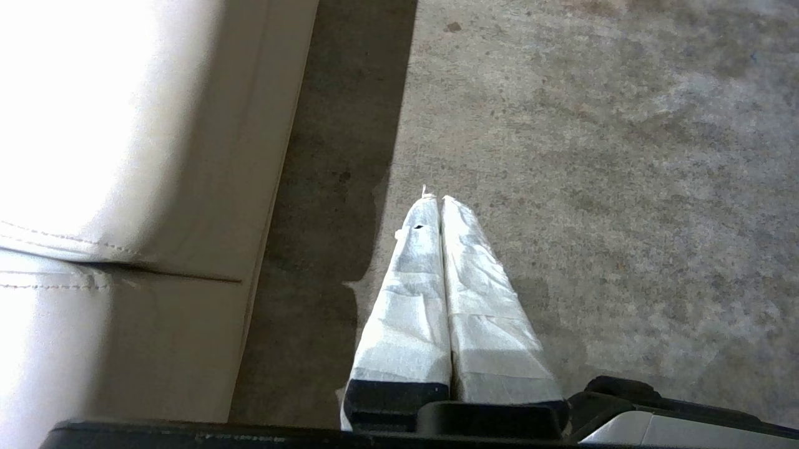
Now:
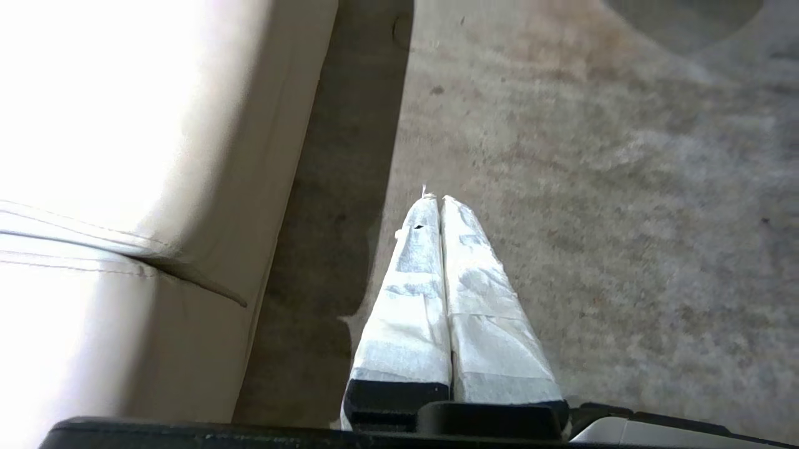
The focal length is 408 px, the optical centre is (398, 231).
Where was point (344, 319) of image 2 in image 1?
[350, 285]
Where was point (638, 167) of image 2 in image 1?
[678, 117]
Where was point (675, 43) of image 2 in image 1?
out of view
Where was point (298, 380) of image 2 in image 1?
[302, 348]
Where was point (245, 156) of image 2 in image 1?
[217, 127]
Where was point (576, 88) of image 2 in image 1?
[613, 22]
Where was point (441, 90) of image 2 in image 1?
[457, 26]
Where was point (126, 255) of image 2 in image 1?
[71, 262]
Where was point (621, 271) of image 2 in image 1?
[649, 235]
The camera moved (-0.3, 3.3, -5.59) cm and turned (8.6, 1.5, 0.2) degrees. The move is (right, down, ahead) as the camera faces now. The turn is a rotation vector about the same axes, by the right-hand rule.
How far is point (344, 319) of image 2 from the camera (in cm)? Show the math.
Same point in image 1: (350, 285)
Lens distortion: small
With the camera's turn undone = (350, 285) rotated by (-8.6, -1.5, -0.2) degrees = (338, 350)
Disparity in y = 350 - 319 = 31 px
Pixels from centre = 350 - 231 = 119 px
Depth = (focal length × move down - pixels from centre × move ahead) / disparity = (408 × 3.3 - 119 × (-5.59)) / 31 = (1346.4 - (-665.21)) / 31 = 2011.61 / 31 = 64.9 cm
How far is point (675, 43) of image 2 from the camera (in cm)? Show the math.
Same point in image 1: out of view, so can't triangulate
Estimated depth ≈ 90.0 cm
